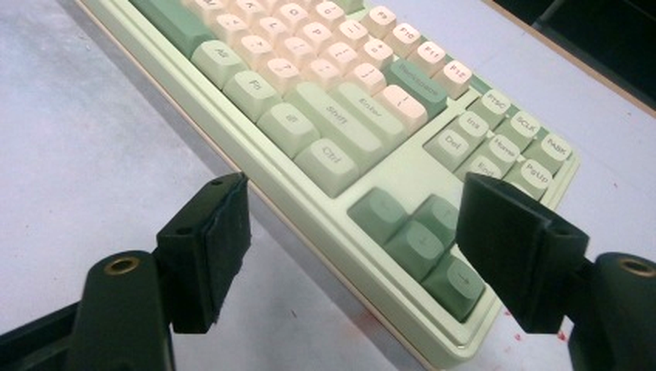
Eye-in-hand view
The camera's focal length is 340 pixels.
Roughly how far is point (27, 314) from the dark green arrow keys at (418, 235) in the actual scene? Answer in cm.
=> 12.9 cm
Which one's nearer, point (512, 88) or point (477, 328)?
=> Point (477, 328)
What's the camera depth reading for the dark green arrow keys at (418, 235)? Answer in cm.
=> 12.5 cm
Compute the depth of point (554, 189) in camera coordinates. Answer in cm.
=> 17.0 cm
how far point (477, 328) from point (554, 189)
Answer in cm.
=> 9.4 cm
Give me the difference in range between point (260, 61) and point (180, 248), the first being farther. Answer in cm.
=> 9.2 cm
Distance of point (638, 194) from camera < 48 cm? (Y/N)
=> Y
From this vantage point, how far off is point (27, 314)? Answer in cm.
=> 10.1 cm
